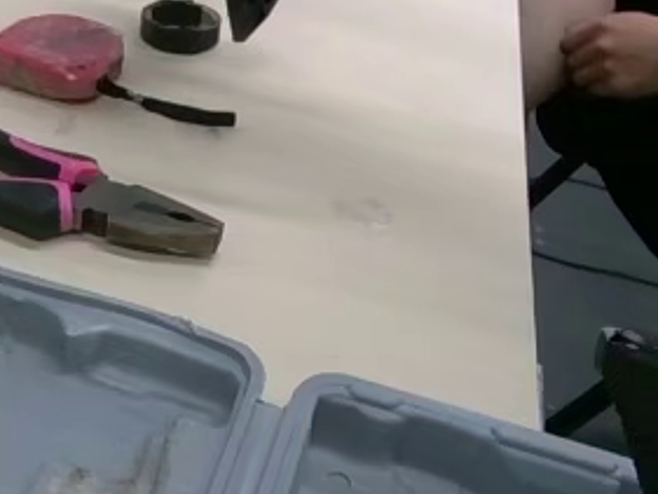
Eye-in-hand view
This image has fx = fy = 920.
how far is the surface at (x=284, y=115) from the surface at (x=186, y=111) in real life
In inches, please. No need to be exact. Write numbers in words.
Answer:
Two inches.
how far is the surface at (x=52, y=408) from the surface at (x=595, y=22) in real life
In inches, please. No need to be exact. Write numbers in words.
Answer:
Thirty-three inches.
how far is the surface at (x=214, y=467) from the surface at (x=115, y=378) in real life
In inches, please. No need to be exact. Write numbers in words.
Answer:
Two inches.
